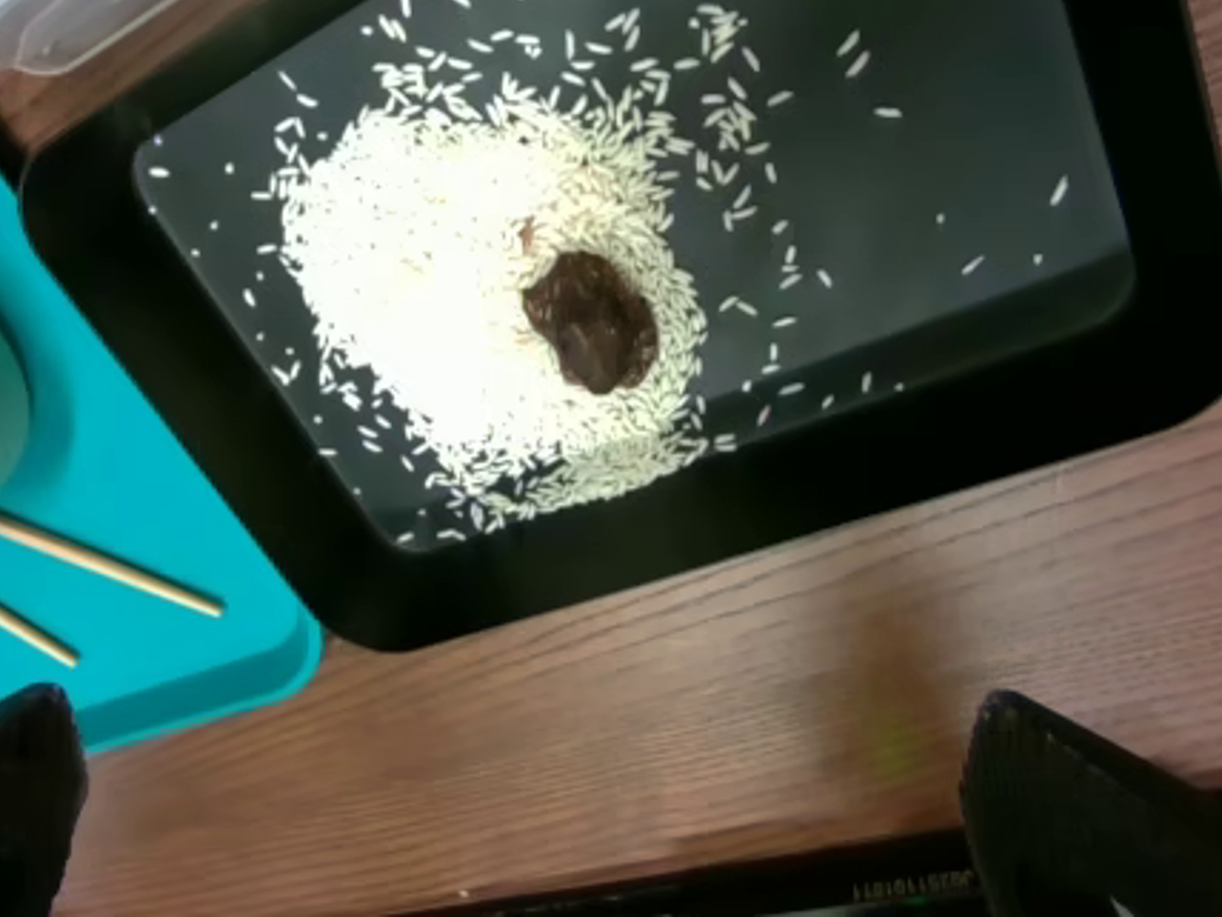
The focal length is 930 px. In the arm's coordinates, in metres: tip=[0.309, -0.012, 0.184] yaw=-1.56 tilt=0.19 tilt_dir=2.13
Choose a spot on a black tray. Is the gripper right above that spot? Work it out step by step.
Black tray: at (1060, 361)
Where the gripper would land: (632, 190)
Offset right in the image ≈ 0.120 m
Offset up in the image ≈ -0.039 m
Image right, in the arm's axes = (cos(yaw), sin(yaw)) = (cos(-1.56), sin(-1.56)) = (0.011, -1.000)
Image up, in the arm's axes = (-sin(yaw), cos(yaw)) = (1.000, 0.011)
Move = offset right × image right + offset up × image up = 0.120 × (0.011, -1.000) + (-0.039) × (1.000, 0.011) = (-0.038, -0.120) m
New position = tip + move = (0.309, -0.012) + (-0.038, -0.120) = (0.271, -0.132) m
Distance to move = √((-0.038)² + (-0.120)²) = 0.126 m
Lined up (within 0.02 m)? 0.126 ≥ 0.02, so no
